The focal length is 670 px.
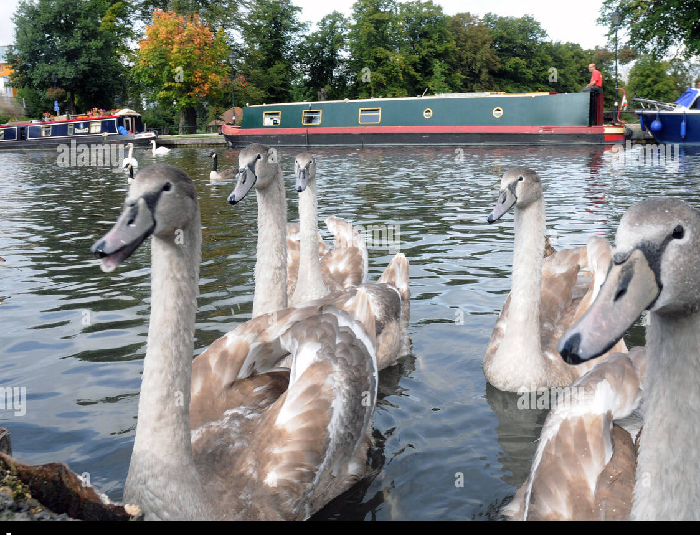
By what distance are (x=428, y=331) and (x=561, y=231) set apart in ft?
15.5

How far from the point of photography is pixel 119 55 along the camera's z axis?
181 feet

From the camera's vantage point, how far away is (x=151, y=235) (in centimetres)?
312

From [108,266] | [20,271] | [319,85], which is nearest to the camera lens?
[108,266]

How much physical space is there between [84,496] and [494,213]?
12.1ft

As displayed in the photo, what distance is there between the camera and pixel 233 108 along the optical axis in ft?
132

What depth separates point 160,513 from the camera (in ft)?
9.76

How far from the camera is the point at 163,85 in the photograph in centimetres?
4570

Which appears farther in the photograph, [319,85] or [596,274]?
[319,85]

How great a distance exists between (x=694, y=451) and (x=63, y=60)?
181 ft

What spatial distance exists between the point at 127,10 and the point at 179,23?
479 inches

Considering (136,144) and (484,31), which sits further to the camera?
(484,31)

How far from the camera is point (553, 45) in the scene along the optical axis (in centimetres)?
7447

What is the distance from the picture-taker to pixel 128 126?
138 feet

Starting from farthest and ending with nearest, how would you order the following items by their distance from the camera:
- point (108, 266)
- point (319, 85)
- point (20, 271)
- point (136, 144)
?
point (319, 85) > point (136, 144) > point (20, 271) > point (108, 266)

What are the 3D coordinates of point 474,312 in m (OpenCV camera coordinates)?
(1.26, 0.46, 6.72)

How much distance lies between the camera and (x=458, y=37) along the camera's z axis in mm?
60644

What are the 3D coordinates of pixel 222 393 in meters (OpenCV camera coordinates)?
(-0.73, 0.72, 3.83)

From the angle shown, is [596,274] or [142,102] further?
[142,102]

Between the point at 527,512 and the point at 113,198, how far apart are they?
49.6ft

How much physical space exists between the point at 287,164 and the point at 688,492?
2305 cm

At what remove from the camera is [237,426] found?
3.61 metres

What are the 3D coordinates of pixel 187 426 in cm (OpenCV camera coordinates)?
(-75, 74, 310)
